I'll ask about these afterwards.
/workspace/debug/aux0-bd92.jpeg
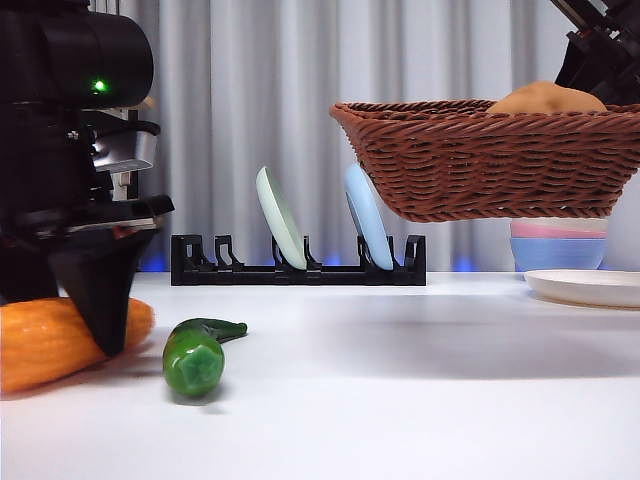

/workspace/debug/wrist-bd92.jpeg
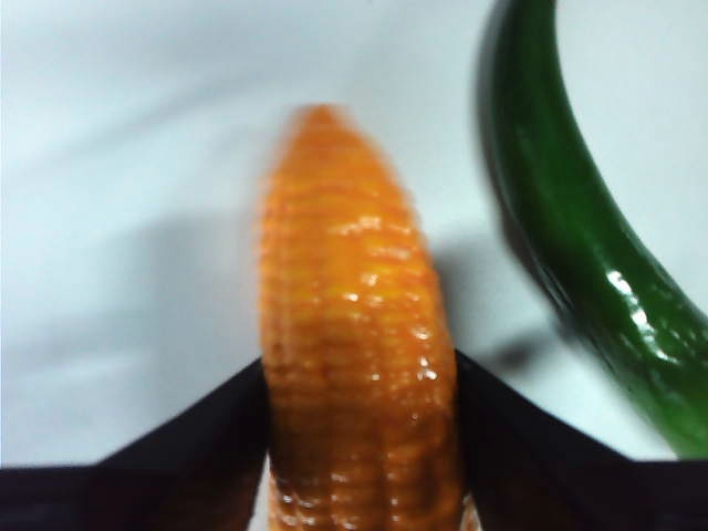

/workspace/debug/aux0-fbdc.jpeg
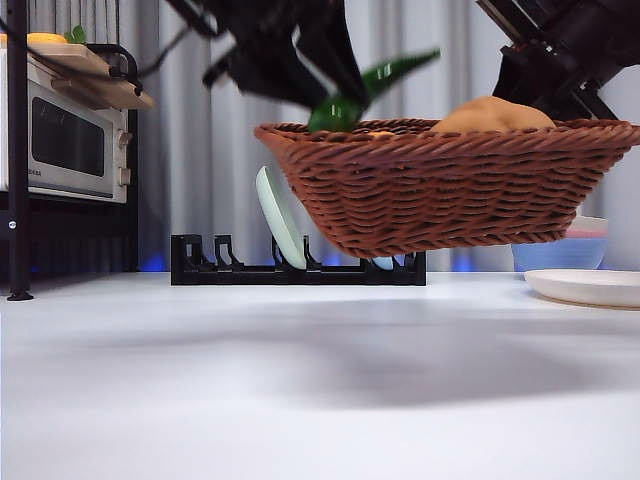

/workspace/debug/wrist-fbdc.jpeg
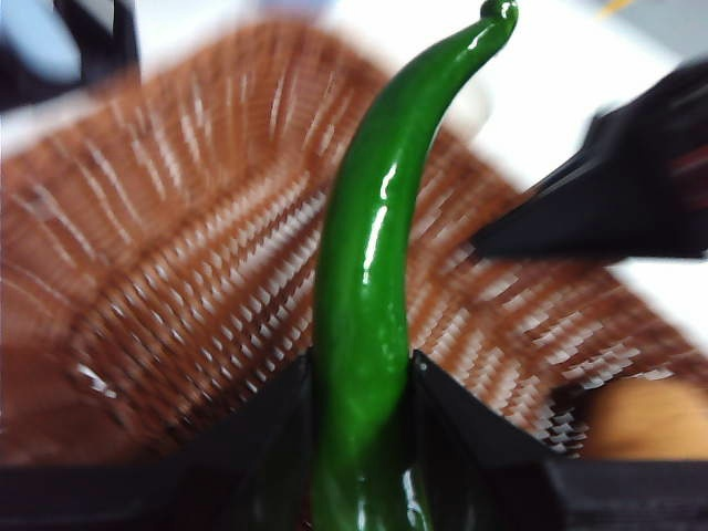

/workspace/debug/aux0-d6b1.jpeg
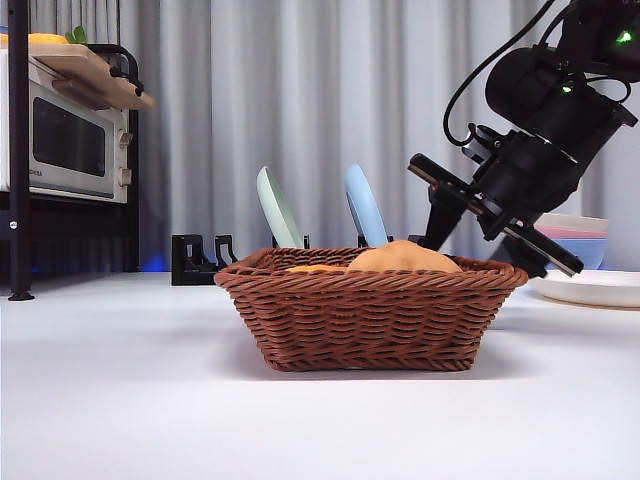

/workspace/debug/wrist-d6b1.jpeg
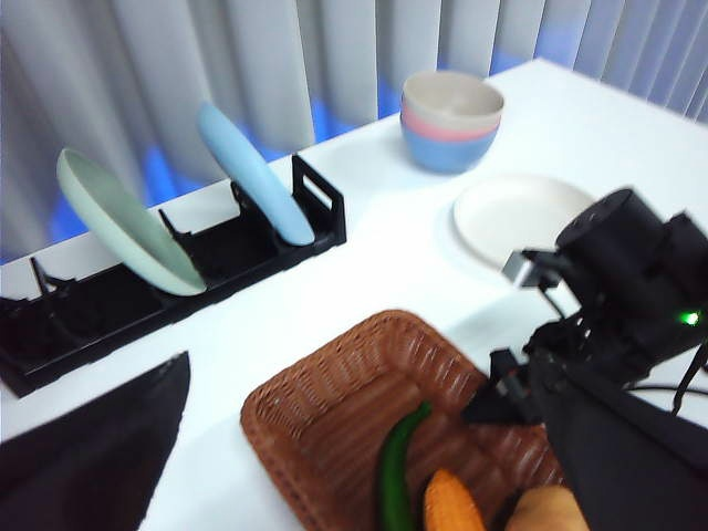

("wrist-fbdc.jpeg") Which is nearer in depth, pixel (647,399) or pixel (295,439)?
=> pixel (295,439)
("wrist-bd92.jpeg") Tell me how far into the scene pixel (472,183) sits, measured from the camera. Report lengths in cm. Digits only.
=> 14.3
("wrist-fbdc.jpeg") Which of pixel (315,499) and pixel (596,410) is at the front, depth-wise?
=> pixel (315,499)
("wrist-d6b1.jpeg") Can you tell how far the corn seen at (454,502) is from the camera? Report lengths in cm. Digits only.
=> 38.4
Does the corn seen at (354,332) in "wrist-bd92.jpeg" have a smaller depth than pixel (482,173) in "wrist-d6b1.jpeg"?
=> Yes
